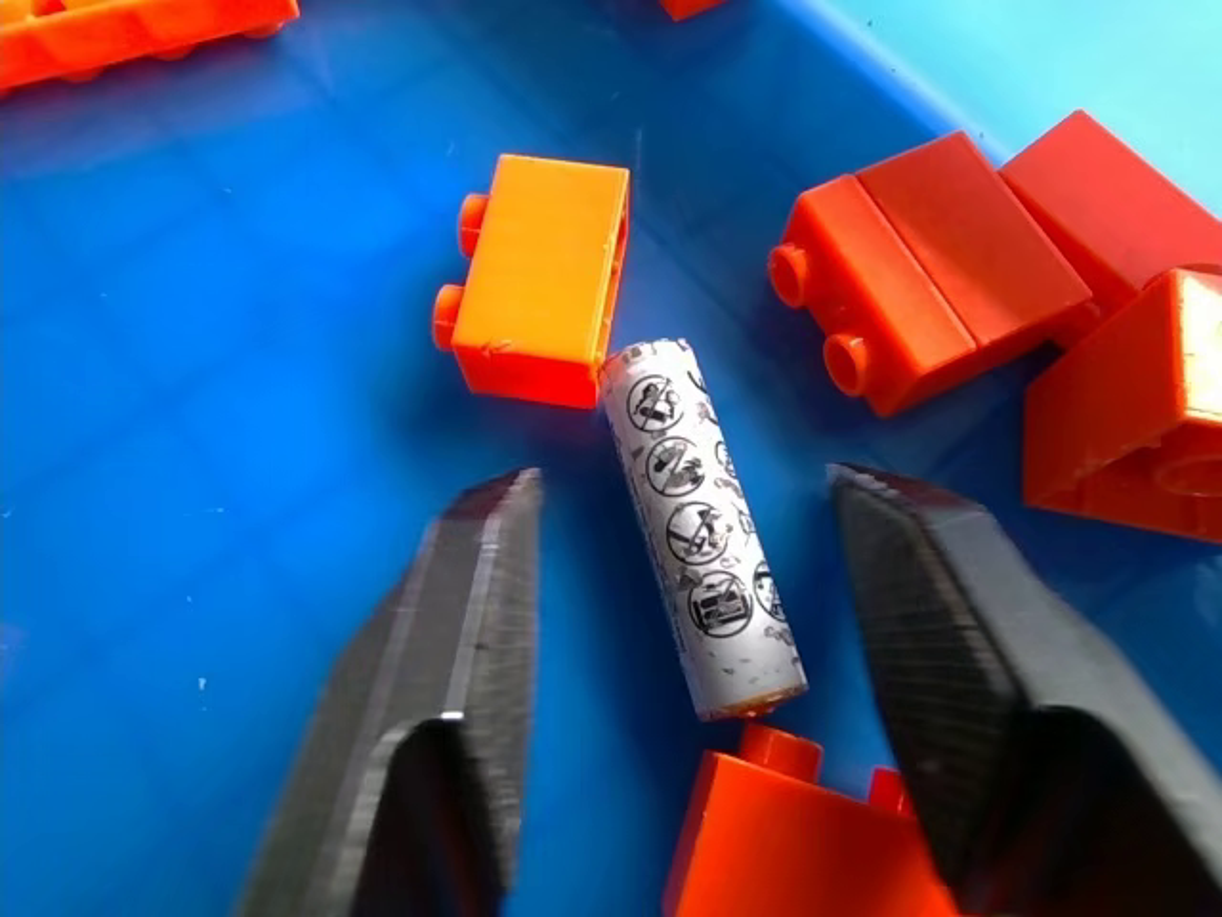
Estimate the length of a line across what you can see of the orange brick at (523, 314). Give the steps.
True size: about 3.4 cm
Edge pixels: (511, 398), (548, 160)
Size in pixels = sqrt((548 - 511)^2 + (398 - 160)^2) = 241 px
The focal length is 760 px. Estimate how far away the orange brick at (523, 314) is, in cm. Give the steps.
Distance from the camera = focal length * true size / size in pixels = 760 * 3.4 / 241 = 10.7 cm
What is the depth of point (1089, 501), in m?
0.098
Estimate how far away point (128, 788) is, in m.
0.094
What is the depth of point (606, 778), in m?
0.094
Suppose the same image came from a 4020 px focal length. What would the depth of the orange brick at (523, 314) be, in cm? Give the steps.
Distance from the camera = focal length * true size / size in pixels = 4020 * 3.4 / 241 = 56.7 cm
